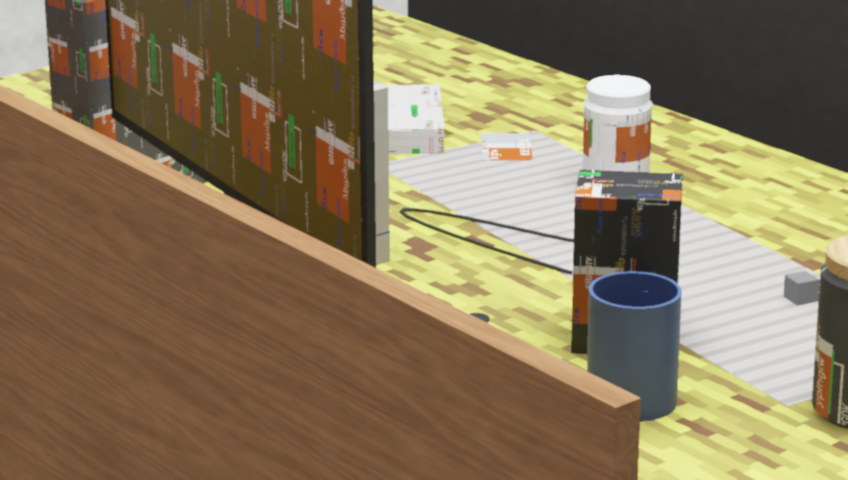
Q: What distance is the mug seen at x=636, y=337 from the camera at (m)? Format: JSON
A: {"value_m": 1.86}
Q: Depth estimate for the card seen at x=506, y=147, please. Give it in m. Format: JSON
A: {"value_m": 2.50}
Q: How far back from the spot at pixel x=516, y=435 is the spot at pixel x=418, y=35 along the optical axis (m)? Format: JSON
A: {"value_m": 1.48}
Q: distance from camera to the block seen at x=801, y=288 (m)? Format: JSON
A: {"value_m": 2.10}
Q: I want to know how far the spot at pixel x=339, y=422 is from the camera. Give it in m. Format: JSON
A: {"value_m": 1.56}
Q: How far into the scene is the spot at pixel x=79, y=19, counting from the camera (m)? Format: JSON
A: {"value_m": 2.24}
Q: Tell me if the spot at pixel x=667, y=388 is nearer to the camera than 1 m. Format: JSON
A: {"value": false}
